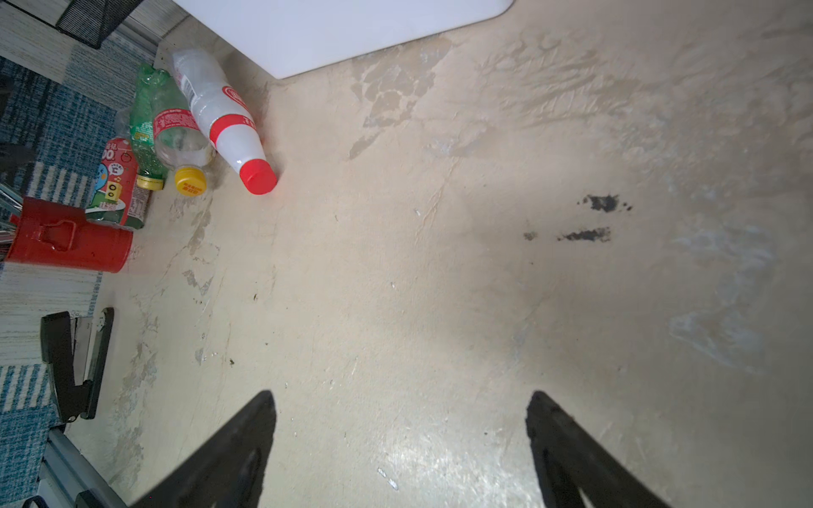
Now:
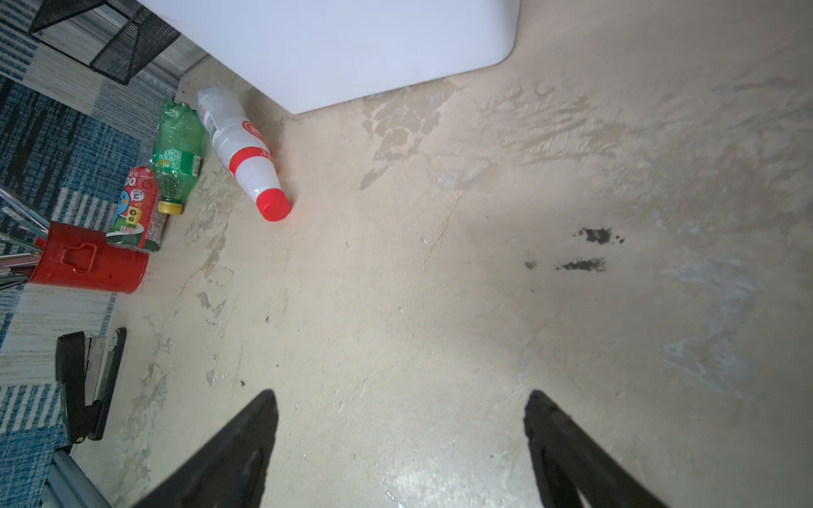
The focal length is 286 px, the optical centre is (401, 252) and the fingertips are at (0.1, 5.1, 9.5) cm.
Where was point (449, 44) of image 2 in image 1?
out of view
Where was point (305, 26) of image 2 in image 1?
out of view
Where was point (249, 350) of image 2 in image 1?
[237, 328]
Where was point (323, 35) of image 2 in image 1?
out of view
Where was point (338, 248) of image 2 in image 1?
[327, 221]
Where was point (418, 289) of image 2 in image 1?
[411, 263]
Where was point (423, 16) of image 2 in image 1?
out of view
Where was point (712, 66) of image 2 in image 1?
[739, 11]
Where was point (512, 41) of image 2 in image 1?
out of view
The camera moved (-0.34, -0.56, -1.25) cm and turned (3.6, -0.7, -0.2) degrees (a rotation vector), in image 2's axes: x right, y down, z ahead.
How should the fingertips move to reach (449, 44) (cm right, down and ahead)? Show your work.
In image 1: out of view, so can't triangulate
Depth: about 21.2 cm
Right of the camera: about 3.6 cm
Down from the camera: about -14.4 cm
From the fingertips = (right, down, depth) - fingertips = (3.6, -14.4, 21.2) - (0.1, 5.1, 9.5) = (3.5, -19.5, 11.7) cm
Between the fingers? no
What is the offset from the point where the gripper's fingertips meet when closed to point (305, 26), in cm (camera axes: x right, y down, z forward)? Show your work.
In image 1: out of view, so can't triangulate
Depth: about 22.0 cm
Right of the camera: about -7.4 cm
Down from the camera: about -16.2 cm
From the fingertips = (right, down, depth) - fingertips = (-7.4, -16.2, 22.0) - (0.1, 5.1, 9.5) = (-7.5, -21.3, 12.5) cm
Between the fingers? no
